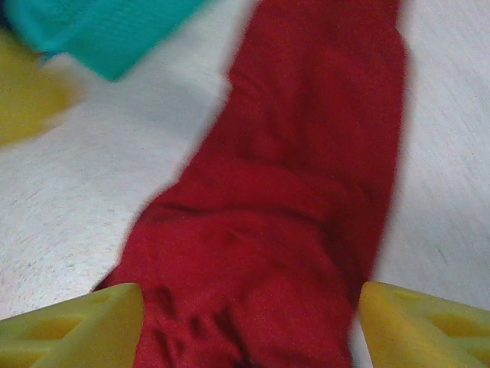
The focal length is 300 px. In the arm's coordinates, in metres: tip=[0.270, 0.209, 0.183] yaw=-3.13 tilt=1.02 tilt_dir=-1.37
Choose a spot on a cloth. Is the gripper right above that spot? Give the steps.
Cloth: pixel (250, 257)
Where the gripper would land: (309, 335)
Error right in the image: about -0.042 m
Error up in the image: about 0.059 m
Image right, in the arm's axes = (cos(yaw), sin(yaw)) = (cos(-3.13), sin(-3.13)) = (-1.000, -0.012)
Image up, in the arm's axes = (-sin(yaw), cos(yaw)) = (0.012, -1.000)
Move = error right * image right + error up * image up = -0.042 * (-1.000, -0.012) + 0.059 * (0.012, -1.000) = (0.043, -0.058) m
Target = tip + move = (0.270, 0.209) + (0.043, -0.058) = (0.313, 0.151) m
Length of the move = sqrt(0.043^2 + (-0.058)^2) = 0.072 m
Lined up (within 0.02 m)? 0.072 >= 0.02, so no
